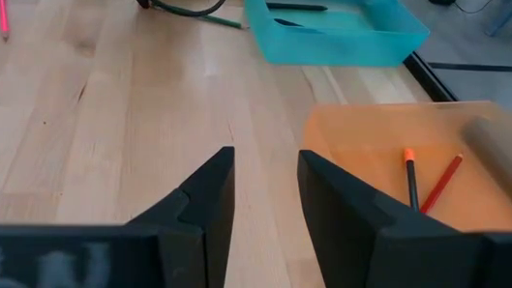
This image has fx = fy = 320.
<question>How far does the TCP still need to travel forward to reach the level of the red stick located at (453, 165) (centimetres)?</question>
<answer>approximately 23.2 cm</answer>
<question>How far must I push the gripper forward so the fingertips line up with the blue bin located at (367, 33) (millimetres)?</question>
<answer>approximately 362 mm</answer>
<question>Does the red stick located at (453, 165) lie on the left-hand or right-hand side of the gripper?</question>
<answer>right</answer>
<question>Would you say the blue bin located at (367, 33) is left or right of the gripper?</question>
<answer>right</answer>
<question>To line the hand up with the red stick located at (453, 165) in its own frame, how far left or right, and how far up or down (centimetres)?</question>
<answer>right: 24.8 cm, then down: 13.3 cm</answer>
